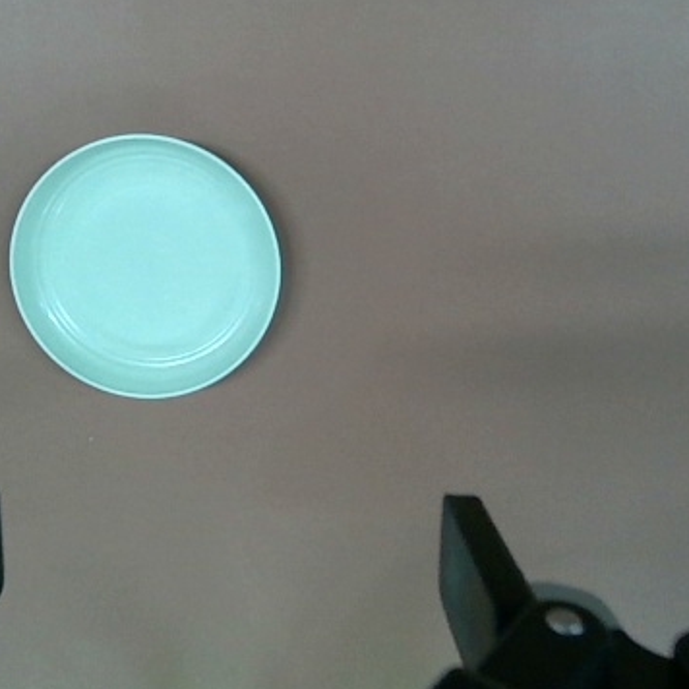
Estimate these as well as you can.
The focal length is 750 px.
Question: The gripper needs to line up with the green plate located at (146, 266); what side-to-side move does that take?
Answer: Left 8.4 cm

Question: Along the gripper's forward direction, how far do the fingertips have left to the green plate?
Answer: Around 40.3 cm

